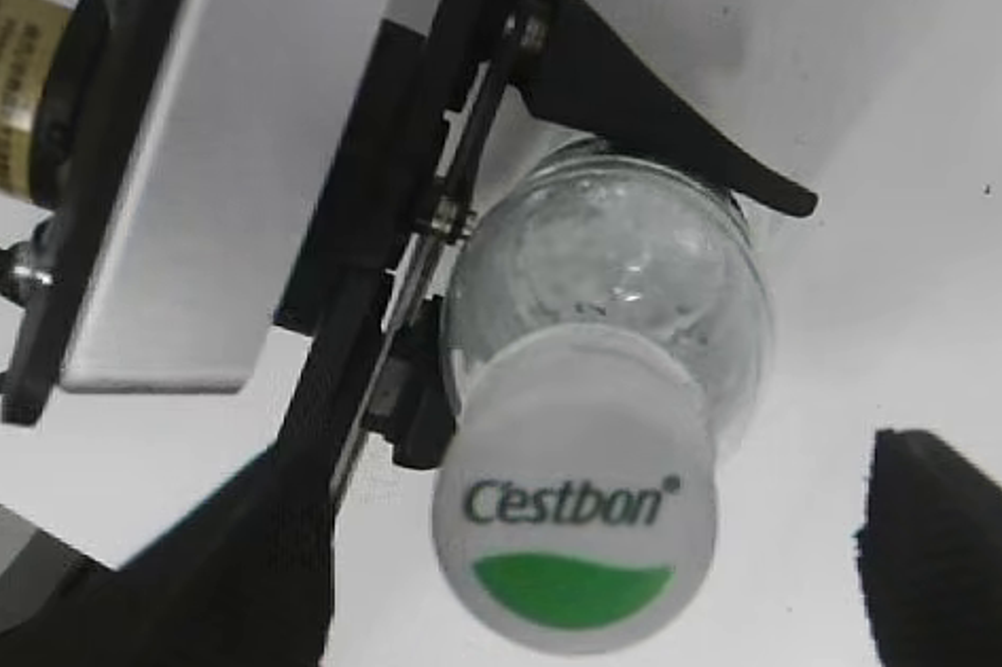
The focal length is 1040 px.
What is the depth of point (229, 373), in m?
0.137
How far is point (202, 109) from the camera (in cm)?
12.4
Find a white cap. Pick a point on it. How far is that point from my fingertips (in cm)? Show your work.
Where the fingertips would meet: pixel (601, 513), depth ≈ 12.1 cm
White cap: pixel (575, 515), depth ≈ 11.2 cm
Forward = object depth - fingertip depth = 11.2 - 12.1 = -0.9 cm
Right of the fingertips ≈ -0.3 cm
Down from the fingertips ≈ -0.2 cm
Distance = √(forward² + right² + down²) = √((-0.9)² + (-0.3)² + (-0.2)²) = 1.0 cm
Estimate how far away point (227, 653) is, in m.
0.092
